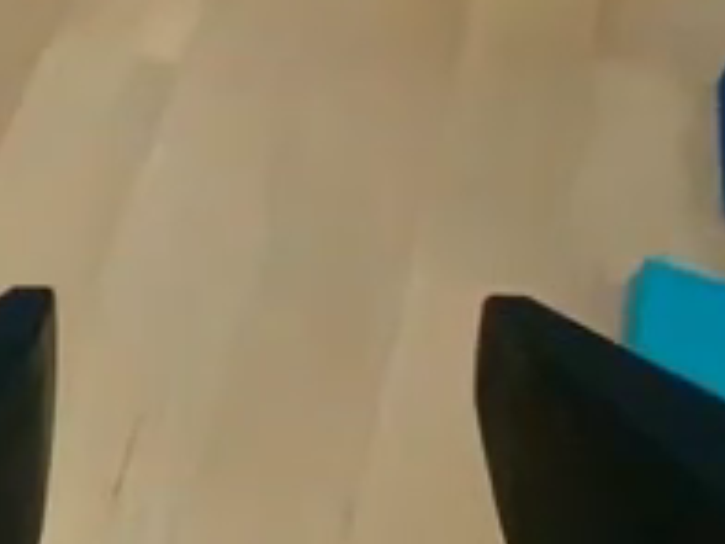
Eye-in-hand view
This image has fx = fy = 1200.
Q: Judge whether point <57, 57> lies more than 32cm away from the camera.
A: Yes.
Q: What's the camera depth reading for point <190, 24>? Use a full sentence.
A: From where the picture was taken, point <190, 24> is about 42.3cm away.
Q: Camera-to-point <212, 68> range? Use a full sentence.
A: The photo places point <212, 68> at a depth of 41.6cm.
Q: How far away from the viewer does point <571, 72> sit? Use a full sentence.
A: From the viewpoint of this photo, point <571, 72> is 44.5cm away.
